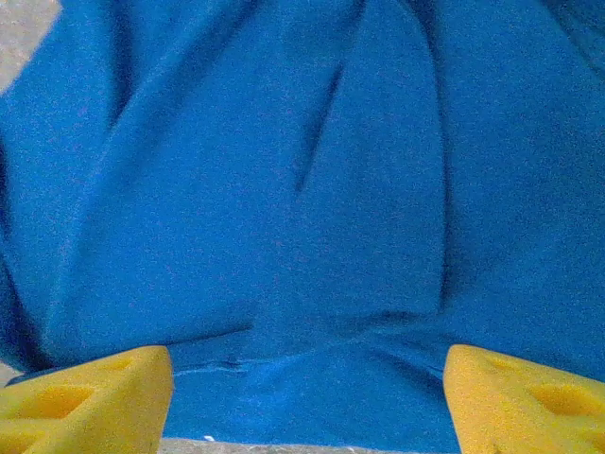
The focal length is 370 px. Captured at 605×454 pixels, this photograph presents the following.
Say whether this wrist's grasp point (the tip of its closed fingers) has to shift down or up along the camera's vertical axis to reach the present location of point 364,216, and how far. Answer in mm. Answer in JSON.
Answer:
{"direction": "up", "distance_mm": 39}

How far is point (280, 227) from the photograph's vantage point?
7.97 inches

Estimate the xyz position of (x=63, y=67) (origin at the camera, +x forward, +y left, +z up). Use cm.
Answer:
(27.1, 17.9, 11.6)

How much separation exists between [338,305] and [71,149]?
0.249m

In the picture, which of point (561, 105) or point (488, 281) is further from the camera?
point (488, 281)

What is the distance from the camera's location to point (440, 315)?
168 millimetres

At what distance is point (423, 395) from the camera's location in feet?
0.596

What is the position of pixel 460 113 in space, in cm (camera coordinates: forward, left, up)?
(14.4, -6.1, 4.3)

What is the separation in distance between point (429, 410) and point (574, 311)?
0.084 m

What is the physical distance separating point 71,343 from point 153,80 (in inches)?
11.51

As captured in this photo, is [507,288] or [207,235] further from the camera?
[207,235]

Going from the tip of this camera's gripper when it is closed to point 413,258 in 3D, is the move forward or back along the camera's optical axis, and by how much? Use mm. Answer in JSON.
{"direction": "forward", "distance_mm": 74}

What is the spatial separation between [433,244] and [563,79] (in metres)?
0.076

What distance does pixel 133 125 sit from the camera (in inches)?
9.28

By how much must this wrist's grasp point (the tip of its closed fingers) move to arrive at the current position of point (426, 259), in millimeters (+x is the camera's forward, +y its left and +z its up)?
(71, -53, 19)

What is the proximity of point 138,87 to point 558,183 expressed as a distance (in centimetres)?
23.4

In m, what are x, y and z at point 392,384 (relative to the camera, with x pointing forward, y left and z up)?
(0.190, -0.045, -0.083)

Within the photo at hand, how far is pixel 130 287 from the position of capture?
29.4 centimetres

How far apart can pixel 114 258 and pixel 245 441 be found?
17.3 cm

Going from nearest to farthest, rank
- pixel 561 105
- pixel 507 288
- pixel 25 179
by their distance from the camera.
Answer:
pixel 561 105 → pixel 507 288 → pixel 25 179

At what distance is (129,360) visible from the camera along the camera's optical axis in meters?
0.081

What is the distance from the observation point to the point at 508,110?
13.6 cm

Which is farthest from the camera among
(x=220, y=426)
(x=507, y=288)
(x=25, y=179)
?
(x=25, y=179)

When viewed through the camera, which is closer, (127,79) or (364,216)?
(364,216)

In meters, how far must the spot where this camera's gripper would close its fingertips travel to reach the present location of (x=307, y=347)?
0.120

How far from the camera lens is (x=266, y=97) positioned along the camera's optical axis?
0.616 feet

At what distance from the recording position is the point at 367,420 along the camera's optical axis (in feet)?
0.673
